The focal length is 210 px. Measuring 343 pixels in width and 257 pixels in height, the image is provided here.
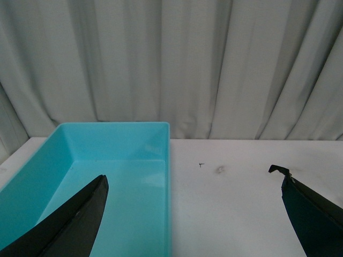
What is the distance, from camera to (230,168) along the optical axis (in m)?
0.507

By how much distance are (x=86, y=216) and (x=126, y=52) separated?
0.428m

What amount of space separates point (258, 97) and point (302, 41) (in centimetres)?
14.2

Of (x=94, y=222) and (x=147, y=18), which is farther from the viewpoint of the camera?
(x=147, y=18)

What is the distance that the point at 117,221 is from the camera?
37.5 cm

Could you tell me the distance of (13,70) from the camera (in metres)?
0.475

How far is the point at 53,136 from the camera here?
0.440 metres

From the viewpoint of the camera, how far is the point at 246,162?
20.63 inches

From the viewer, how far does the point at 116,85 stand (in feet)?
1.629

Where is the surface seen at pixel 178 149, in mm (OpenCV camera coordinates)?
(20, 48, 571)

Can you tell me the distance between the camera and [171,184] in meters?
0.455

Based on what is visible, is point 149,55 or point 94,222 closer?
point 94,222

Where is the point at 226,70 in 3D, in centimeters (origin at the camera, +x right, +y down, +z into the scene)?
(12.2, -13.6, 47.4)

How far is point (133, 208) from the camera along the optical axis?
1.308 ft

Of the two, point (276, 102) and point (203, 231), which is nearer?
point (203, 231)

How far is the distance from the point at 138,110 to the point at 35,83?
0.252 m

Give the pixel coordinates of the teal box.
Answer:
(109, 176)

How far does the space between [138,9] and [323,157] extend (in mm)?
565
